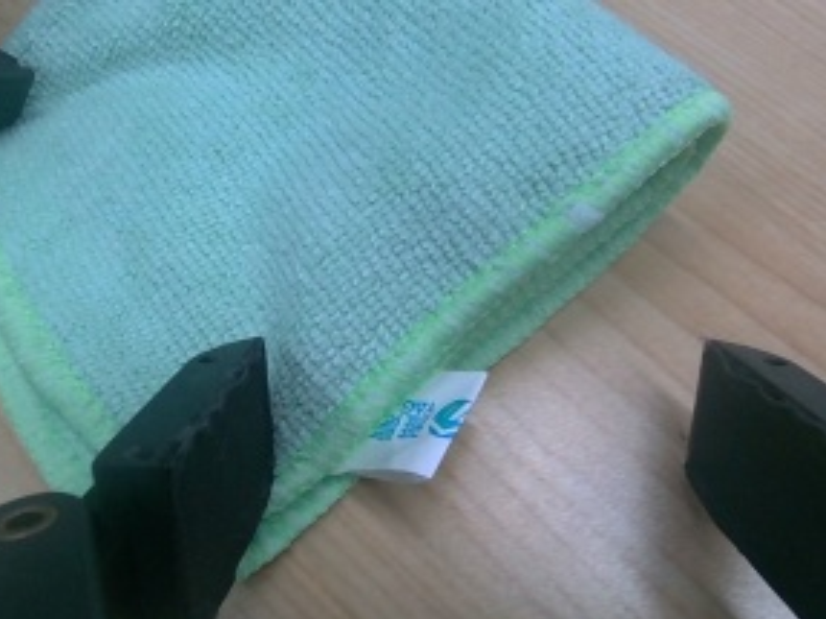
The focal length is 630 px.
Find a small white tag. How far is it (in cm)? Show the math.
Pixel: (404, 447)
Endpoints: (380, 480), (471, 371)
Apparent span = √((471 − 380)² + (480 − 371)²) = 142 px
Actual span ≈ 2.0 cm
Distance = focal length × actual span ÷ apparent span = 630 × 2.0 ÷ 142 = 8.9 cm
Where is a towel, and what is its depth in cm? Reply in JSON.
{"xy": [341, 179], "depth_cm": 10.0}
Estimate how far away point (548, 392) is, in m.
0.112
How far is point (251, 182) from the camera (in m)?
0.105
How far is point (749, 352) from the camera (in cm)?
8.3
